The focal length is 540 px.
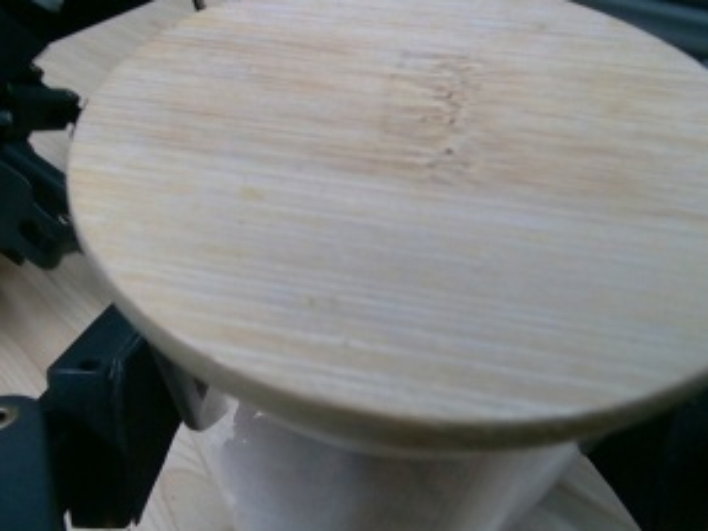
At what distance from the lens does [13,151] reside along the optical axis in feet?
0.630

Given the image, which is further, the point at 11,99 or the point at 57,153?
the point at 57,153

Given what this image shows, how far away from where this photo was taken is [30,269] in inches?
9.72

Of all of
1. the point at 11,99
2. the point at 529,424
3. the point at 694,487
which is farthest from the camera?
the point at 11,99

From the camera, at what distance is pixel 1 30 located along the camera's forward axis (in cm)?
17.5

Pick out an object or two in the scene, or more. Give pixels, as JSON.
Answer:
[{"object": "bamboo-lidded jar", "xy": [428, 207]}]

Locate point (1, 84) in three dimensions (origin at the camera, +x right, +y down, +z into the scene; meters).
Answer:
(-0.128, -0.066, 0.186)

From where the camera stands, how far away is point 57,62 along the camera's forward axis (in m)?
0.392

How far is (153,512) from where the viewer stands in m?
0.169

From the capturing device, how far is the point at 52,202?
0.188m

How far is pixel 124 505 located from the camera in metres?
0.070

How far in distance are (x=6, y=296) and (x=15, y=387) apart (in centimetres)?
5.4

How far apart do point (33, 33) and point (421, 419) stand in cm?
20.4

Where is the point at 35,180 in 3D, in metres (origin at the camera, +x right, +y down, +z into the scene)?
(-0.113, -0.030, 0.182)

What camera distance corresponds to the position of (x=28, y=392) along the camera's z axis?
7.88 inches

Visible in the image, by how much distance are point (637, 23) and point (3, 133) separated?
0.681 ft

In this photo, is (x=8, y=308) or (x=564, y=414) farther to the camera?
(x=8, y=308)

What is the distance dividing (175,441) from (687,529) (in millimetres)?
157
